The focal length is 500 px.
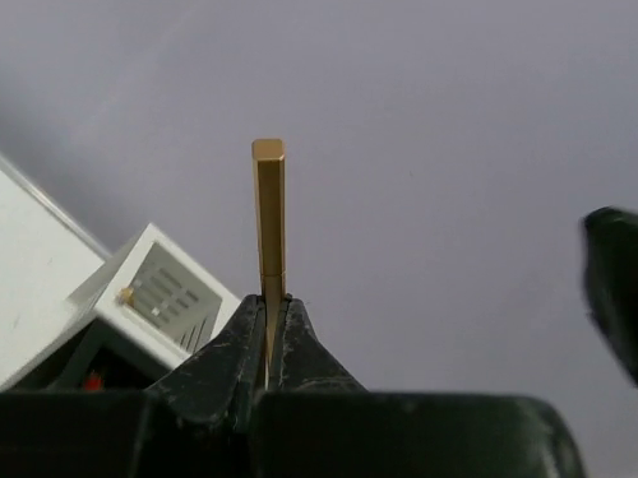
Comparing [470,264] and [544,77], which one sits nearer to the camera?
[544,77]

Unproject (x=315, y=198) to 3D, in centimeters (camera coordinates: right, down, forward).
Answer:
(-0.4, -4.2, 52.2)

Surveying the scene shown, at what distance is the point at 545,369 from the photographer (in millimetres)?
604

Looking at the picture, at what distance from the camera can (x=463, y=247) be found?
0.535 meters

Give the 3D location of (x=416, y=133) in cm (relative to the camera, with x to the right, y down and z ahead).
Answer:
(9.2, -10.0, 48.1)

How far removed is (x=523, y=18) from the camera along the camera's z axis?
42.9 cm

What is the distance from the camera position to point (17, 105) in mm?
498

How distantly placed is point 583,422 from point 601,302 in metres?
0.505

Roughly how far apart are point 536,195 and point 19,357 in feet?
1.591

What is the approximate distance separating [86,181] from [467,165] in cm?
39.9

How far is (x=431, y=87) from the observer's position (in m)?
0.460

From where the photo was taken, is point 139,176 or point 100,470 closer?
point 100,470

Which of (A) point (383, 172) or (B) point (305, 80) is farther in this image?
(A) point (383, 172)

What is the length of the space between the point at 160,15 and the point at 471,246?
378 millimetres

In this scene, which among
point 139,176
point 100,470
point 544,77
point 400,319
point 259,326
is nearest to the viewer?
point 100,470

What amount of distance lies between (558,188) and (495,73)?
0.429 feet

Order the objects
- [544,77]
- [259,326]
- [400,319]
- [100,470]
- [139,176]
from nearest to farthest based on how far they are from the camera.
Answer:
[100,470]
[259,326]
[544,77]
[139,176]
[400,319]

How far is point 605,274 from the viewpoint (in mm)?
219

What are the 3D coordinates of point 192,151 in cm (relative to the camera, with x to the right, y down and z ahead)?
(-13.0, -8.9, 50.7)

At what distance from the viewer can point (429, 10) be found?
43.1 centimetres

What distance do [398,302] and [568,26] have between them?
0.313 meters

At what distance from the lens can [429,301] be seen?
1.873ft

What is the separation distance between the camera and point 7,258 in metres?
0.419
